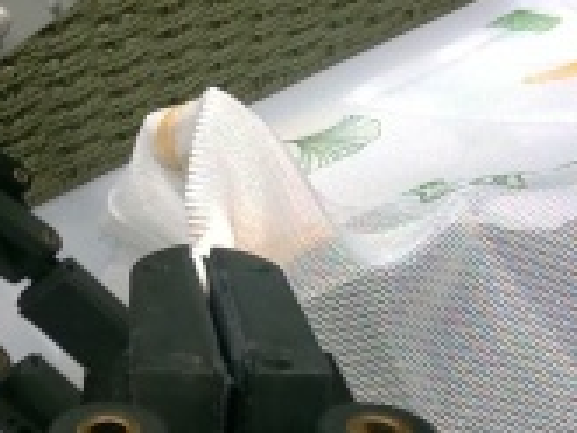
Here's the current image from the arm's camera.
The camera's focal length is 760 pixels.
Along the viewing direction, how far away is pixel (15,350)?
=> 0.263 m
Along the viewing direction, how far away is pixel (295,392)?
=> 0.080 m
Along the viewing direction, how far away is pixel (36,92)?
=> 0.282 m
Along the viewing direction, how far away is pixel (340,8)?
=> 0.382 m
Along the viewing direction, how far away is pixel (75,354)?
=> 0.216 m
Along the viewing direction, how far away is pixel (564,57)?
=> 0.420 m
